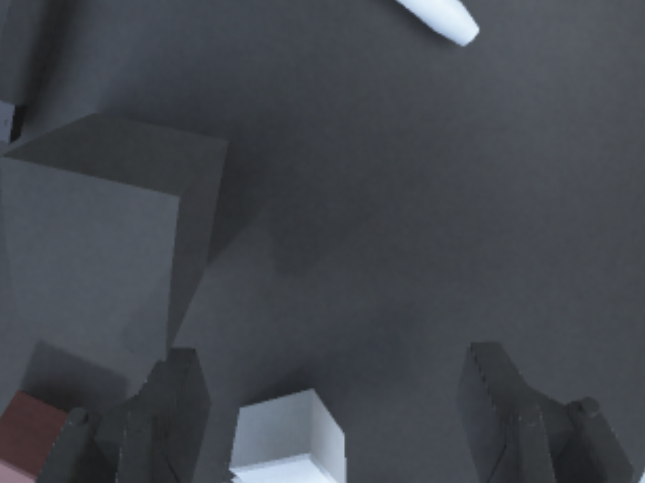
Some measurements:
front-most of the block at (x=290, y=450), the spot at pixel (x=643, y=418): the block at (x=290, y=450)
distance between the cube at (x=24, y=444) and the block at (x=290, y=450): 117 mm
less depth (the cube at (x=24, y=444) vs the spot at pixel (x=185, y=17)): the spot at pixel (x=185, y=17)
measured depth of the spot at pixel (x=643, y=274): 119 mm
camera range to the spot at pixel (x=282, y=318): 126 mm
